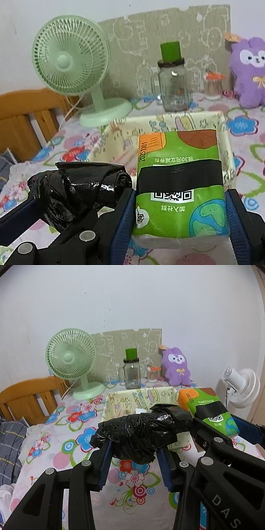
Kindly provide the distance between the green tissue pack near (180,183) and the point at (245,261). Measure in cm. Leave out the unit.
5.5
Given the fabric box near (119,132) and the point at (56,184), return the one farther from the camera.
fabric box near (119,132)
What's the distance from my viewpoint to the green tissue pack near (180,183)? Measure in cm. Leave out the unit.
11.1
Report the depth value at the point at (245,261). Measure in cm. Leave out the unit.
6.4
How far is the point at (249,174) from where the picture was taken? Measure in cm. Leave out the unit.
31.8
